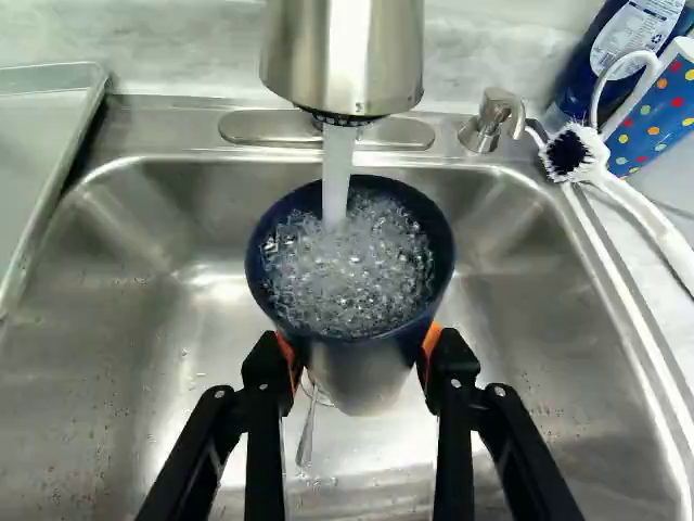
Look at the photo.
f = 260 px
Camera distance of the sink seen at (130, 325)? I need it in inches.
about 12.4 in
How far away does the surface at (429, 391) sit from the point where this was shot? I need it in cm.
about 13.5 cm
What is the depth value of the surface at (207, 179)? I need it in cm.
about 29.9 cm
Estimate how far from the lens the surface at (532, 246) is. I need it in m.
about 0.340 m
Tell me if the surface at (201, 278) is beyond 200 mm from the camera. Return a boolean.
true
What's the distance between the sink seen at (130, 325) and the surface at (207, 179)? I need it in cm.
about 20.3 cm
